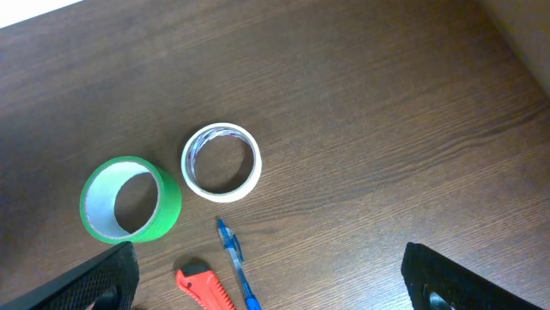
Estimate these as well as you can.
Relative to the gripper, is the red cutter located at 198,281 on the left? yes
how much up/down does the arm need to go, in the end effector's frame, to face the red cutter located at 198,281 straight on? 16.9 centimetres down
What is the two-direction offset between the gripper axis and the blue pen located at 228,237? 5.0 centimetres to the left; 14.0 centimetres down
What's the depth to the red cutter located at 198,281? roughly 28.9 centimetres
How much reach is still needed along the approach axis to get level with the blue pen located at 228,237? roughly 17.0 centimetres
